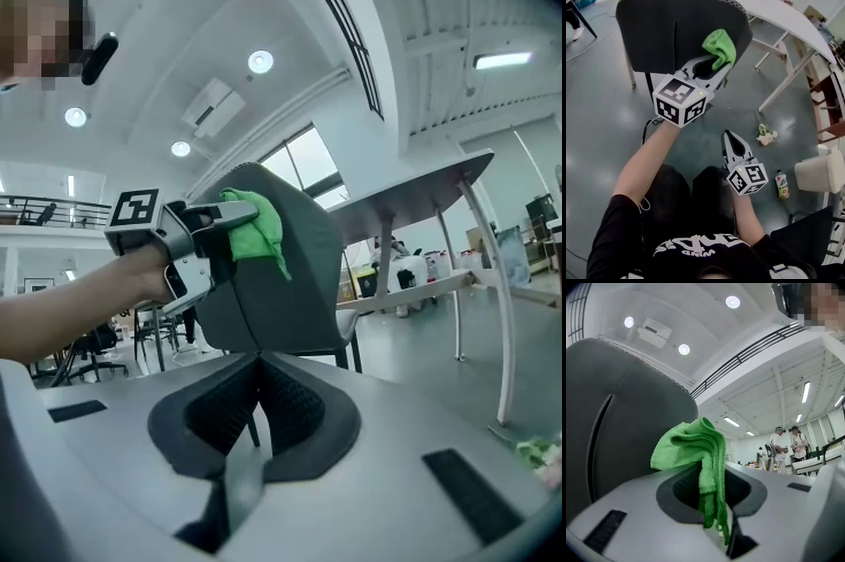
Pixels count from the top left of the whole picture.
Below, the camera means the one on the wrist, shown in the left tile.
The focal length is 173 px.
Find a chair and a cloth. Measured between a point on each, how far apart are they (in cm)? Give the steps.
Chair: pixel (303, 284), depth ≈ 30.4 cm
Cloth: pixel (255, 232), depth ≈ 23.8 cm
Offset in the image plane ≈ 11.7 cm
Depth offset = 30.4 − 23.8 = 6.6 cm
Straight-line distance = √(offset in the image plane² + depth offset²) = √(11.7² + 6.6²) = 13.4 cm
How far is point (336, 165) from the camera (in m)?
3.29
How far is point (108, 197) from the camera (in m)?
3.97
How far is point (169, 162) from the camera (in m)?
5.44
